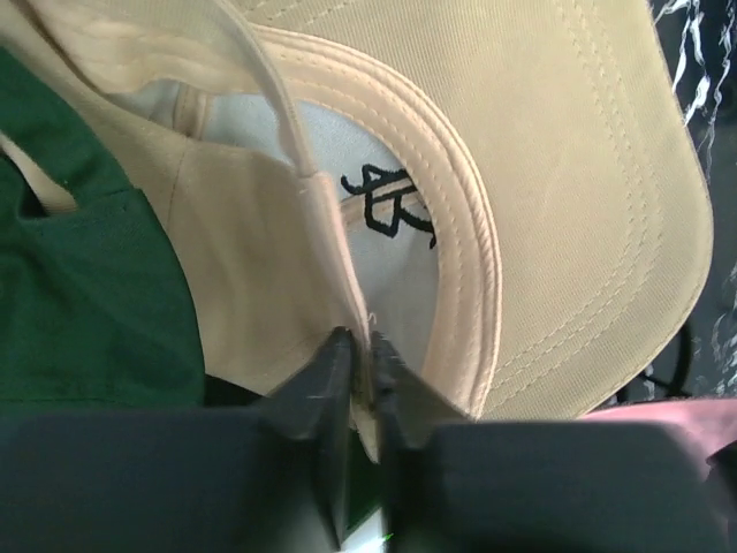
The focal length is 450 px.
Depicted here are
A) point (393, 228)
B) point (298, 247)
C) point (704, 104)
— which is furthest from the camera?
point (704, 104)

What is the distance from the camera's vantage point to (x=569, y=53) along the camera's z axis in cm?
14.3

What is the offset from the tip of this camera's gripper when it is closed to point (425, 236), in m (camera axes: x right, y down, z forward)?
(0.025, -0.038, 0.038)

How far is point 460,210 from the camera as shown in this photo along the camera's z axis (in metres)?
0.162

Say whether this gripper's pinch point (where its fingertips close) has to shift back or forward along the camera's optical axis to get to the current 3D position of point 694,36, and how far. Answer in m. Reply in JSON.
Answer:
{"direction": "forward", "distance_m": 0.170}

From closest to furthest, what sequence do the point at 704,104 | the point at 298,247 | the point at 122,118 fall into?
the point at 122,118, the point at 298,247, the point at 704,104

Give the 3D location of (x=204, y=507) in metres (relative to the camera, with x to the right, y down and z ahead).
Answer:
(-0.012, 0.017, 0.033)

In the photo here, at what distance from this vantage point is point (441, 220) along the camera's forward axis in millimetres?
169

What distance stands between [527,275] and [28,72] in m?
0.157

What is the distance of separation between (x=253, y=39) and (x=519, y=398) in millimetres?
135

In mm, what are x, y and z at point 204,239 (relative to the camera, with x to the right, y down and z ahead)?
(-61, -15, 165)

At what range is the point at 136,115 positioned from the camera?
137 mm

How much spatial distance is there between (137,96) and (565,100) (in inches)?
5.35

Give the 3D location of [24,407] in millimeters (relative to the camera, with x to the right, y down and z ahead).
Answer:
(-112, 41, 144)

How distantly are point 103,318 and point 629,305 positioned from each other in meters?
0.173

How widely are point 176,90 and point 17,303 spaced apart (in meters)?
0.084

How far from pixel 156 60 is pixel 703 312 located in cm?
42.5

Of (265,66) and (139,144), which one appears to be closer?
(265,66)

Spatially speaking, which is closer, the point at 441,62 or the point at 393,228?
the point at 441,62

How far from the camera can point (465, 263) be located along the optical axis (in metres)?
0.166

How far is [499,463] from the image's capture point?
1.56 inches

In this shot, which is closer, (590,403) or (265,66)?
(265,66)

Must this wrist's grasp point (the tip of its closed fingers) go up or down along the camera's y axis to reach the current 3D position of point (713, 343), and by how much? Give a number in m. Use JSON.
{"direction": "down", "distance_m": 0.035}

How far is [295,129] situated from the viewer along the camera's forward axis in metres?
0.119

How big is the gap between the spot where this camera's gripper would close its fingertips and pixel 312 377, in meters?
0.053

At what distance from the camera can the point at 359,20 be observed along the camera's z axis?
0.125 meters

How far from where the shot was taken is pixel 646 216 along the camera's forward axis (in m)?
0.155
